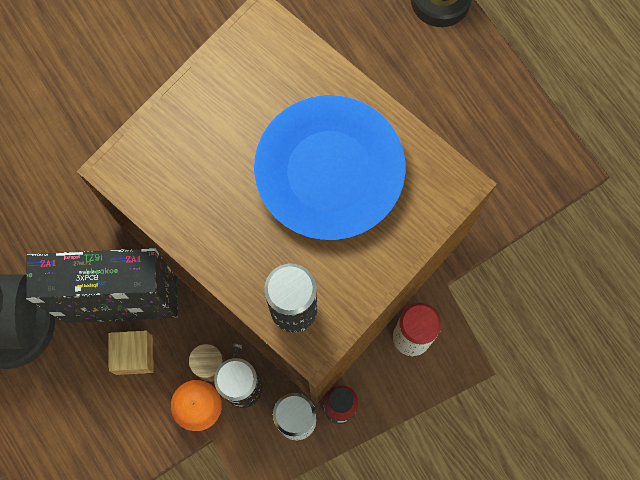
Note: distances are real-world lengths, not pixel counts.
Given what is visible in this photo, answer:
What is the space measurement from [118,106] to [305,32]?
378 millimetres

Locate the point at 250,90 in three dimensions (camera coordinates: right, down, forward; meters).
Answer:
(-0.084, -0.180, 1.221)

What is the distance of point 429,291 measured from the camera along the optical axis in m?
1.423

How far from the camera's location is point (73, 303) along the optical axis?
127.0 centimetres

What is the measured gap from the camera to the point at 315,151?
1198mm

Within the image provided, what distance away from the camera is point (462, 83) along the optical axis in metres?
1.494

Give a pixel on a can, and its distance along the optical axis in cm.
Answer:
(291,297), 102.6 cm

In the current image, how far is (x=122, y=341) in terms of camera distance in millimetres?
1357

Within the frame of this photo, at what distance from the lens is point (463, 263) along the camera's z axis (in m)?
1.432

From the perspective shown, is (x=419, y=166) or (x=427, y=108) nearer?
(x=419, y=166)

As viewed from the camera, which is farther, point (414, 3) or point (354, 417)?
point (414, 3)

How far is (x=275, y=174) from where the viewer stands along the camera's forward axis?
3.888ft

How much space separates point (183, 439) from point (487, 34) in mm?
734

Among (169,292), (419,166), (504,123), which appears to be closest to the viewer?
(419,166)

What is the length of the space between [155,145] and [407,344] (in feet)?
1.337

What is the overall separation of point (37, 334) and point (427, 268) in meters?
0.537

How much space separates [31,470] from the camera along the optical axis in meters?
1.368

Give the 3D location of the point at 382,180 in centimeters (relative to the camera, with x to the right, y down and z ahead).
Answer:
(7.3, -6.9, 118.3)
